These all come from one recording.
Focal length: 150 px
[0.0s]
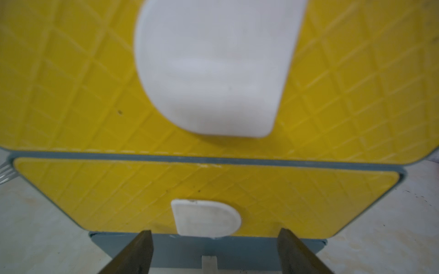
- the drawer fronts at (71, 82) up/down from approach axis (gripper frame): Up 8.2cm.
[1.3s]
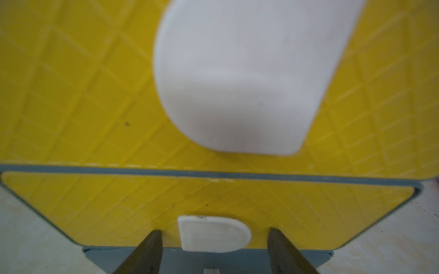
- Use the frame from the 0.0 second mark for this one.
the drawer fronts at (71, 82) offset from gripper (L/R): Left 5.0cm.
